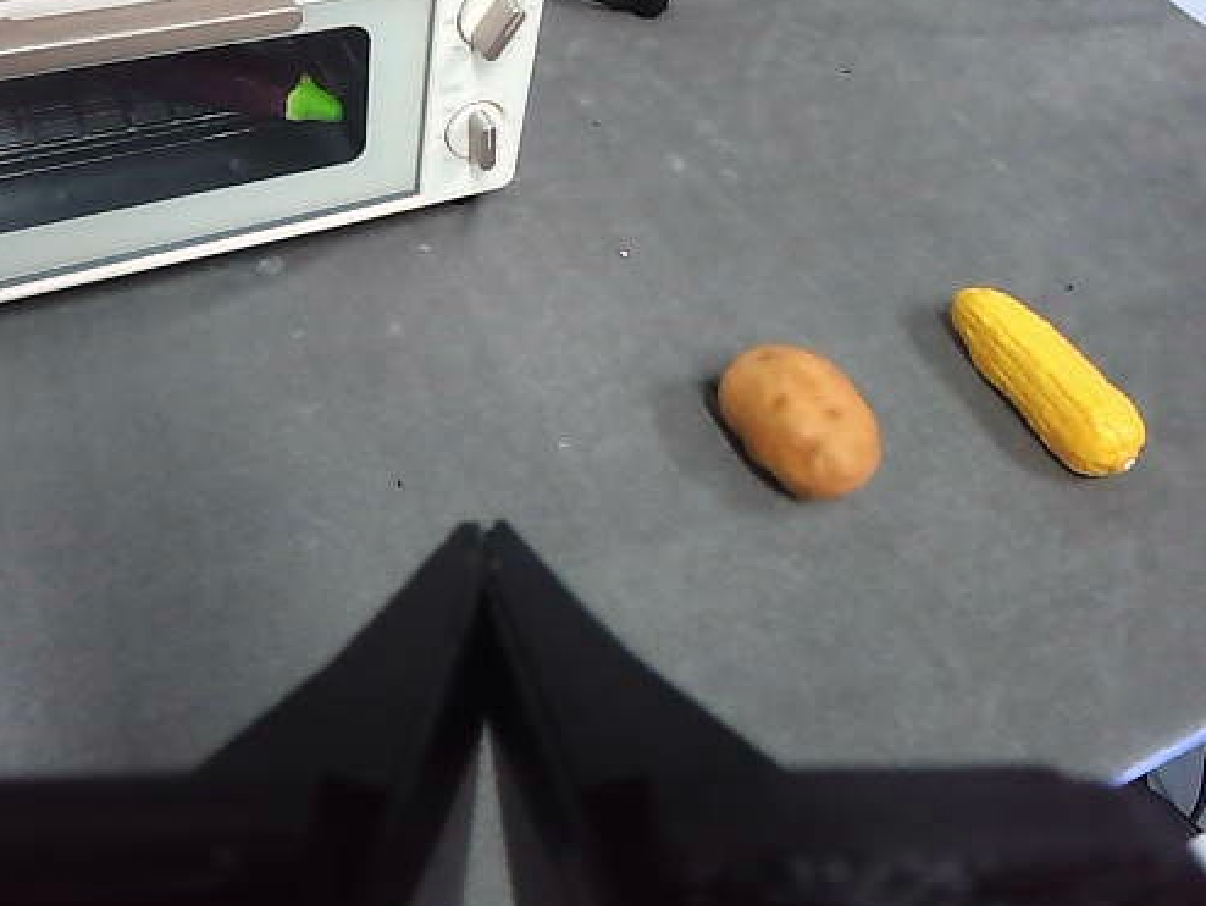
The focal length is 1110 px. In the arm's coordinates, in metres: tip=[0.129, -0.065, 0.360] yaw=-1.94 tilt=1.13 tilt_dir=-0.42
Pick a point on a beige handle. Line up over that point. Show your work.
Beige handle: at (259, 10)
Spot straight below the gripper: below the picture
Gap right in the picture ~ -0.081 m
Gap up in the picture ~ 0.379 m
Picture right, in the arm's axes = (cos(yaw), sin(yaw)) = (cos(-1.94), sin(-1.94)) = (-0.361, -0.933)
Picture up, in the arm's axes = (-sin(yaw), cos(yaw)) = (0.933, -0.361)
Move = gap right * picture right + gap up * picture up = -0.081 * (-0.361, -0.933) + 0.379 * (0.933, -0.361) = (0.383, -0.061) m
Target = tip + move = (0.129, -0.065) + (0.383, -0.061) = (0.512, -0.126) m
Distance to move = sqrt(0.383**2 + (-0.061)**2) = 0.388 m
Lined up before the move (within 0.02 m)? 0.388 >= 0.02, so no
